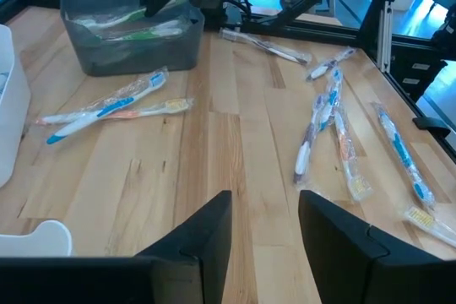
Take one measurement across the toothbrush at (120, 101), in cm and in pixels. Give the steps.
True size ≈ 17.6 cm
Endpoints: (48, 143), (164, 77)
Apparent size = √((164 - 48)² + (143 - 77)²) = 133 px
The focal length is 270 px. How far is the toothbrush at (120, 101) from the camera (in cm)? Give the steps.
Distance = focal length × true size / apparent size = 270 × 17.6 / 133 = 35.7 cm
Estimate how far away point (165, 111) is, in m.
0.37
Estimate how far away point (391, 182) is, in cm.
35.1
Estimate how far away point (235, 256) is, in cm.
25.2
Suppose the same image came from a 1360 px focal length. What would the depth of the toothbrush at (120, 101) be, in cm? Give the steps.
Distance = focal length × true size / apparent size = 1360 × 17.6 / 133 = 180.0 cm
